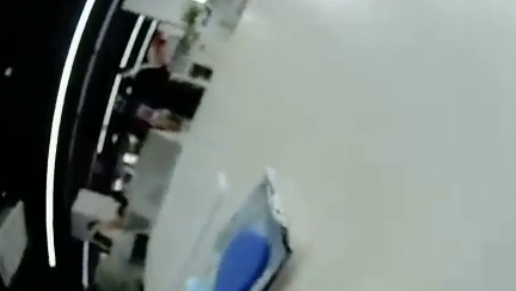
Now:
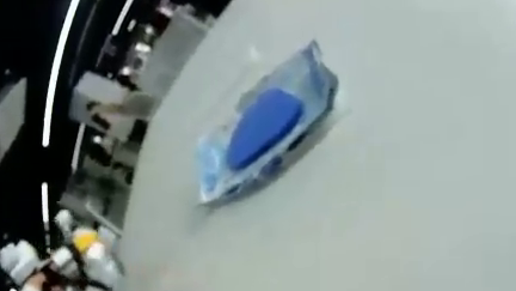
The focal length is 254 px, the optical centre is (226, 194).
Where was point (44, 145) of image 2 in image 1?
[51, 265]
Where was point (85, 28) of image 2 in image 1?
[71, 145]
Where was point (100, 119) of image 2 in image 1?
[102, 236]
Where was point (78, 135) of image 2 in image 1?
[83, 254]
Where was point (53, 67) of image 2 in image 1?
[47, 188]
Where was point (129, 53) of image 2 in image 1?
[117, 166]
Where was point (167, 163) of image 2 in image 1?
out of view
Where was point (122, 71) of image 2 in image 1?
[114, 186]
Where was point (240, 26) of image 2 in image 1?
[207, 144]
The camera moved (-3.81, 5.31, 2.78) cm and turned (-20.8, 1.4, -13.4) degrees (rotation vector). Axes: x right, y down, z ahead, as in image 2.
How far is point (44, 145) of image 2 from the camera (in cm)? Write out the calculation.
Same point in image 1: (51, 265)
Lens distortion: too large to triangulate
Estimated depth ~ 387.0 cm
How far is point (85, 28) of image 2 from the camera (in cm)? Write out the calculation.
Same point in image 1: (71, 145)
Lens distortion: too large to triangulate
Estimated depth ~ 336.7 cm
